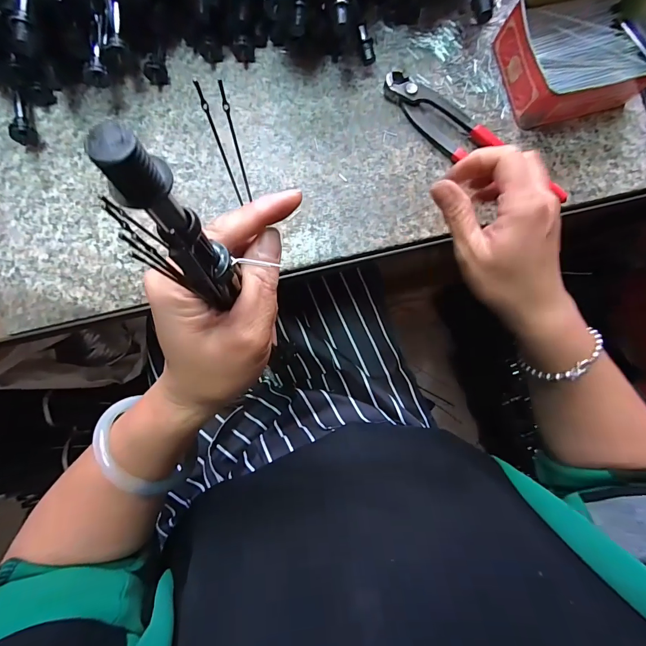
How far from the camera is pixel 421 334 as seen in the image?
1197 mm

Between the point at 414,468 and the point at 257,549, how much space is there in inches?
5.33

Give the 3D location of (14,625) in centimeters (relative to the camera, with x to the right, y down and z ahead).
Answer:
(-18.0, 17.6, 21.2)

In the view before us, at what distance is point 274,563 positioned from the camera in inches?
8.95

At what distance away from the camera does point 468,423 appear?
1.13m

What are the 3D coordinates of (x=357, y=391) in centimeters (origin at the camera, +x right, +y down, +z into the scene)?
(4.3, 8.3, 43.6)

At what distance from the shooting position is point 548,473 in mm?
322

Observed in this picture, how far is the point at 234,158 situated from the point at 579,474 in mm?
407

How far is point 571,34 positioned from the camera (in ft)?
0.99

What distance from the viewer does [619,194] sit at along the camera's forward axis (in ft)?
1.07

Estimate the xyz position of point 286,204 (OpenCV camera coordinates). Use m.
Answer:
(-0.017, -0.057, 0.165)

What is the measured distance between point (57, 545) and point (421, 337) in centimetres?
110.0

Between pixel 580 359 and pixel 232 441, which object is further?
pixel 232 441

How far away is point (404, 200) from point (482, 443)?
3.294ft

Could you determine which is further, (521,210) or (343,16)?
(343,16)

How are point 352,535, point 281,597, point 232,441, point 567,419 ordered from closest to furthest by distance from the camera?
point 281,597 → point 352,535 → point 567,419 → point 232,441

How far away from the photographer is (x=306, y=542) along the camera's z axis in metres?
0.24

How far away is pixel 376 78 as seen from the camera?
0.32 metres

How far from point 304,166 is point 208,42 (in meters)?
0.14

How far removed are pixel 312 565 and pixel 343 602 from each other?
2.9 cm

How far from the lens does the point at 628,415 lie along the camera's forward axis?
274mm

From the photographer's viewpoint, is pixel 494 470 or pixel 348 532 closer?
pixel 348 532

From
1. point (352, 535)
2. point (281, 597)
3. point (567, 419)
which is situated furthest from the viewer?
point (567, 419)
